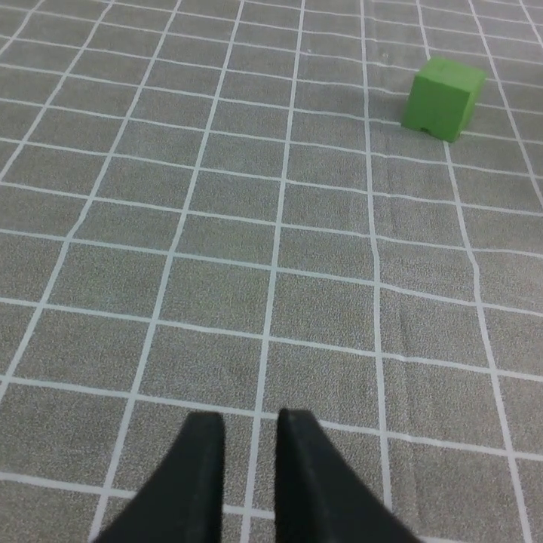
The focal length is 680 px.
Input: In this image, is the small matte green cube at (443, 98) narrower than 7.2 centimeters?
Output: Yes.
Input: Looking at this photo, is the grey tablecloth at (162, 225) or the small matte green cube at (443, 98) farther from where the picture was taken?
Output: The small matte green cube.
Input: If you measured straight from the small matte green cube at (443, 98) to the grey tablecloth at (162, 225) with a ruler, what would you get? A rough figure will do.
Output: Around 20 centimeters.
